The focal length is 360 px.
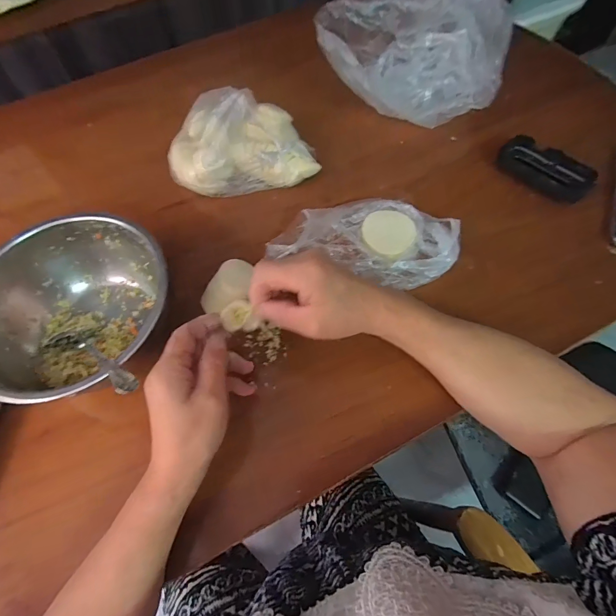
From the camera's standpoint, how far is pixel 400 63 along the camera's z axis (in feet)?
1.754

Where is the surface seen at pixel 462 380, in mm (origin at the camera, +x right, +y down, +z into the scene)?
(132, 64, 318)

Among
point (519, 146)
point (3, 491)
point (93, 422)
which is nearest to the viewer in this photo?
point (3, 491)

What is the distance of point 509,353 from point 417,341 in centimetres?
7.7

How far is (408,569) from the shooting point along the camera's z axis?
0.263m

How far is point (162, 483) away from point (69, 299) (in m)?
0.259

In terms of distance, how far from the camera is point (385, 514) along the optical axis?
538 millimetres

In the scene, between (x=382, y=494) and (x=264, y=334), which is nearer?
(x=264, y=334)

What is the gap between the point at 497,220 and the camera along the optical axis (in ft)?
1.601

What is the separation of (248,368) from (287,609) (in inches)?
7.62

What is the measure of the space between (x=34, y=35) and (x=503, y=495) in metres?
1.133

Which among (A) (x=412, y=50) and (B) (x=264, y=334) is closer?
(B) (x=264, y=334)

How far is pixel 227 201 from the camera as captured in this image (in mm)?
475

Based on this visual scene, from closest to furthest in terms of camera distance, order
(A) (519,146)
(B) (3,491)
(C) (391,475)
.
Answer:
(B) (3,491), (A) (519,146), (C) (391,475)

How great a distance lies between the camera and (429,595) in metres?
0.236

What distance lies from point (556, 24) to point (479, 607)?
5.552 ft

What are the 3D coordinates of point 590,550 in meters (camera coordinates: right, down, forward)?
(0.186, 0.161, 0.244)

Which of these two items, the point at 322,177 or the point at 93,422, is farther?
the point at 322,177

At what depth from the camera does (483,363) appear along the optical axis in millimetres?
308

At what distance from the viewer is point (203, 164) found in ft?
1.440

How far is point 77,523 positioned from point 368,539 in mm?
379

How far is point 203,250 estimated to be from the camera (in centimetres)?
43.3

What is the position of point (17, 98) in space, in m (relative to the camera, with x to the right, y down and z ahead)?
(-0.550, -0.395, 0.657)
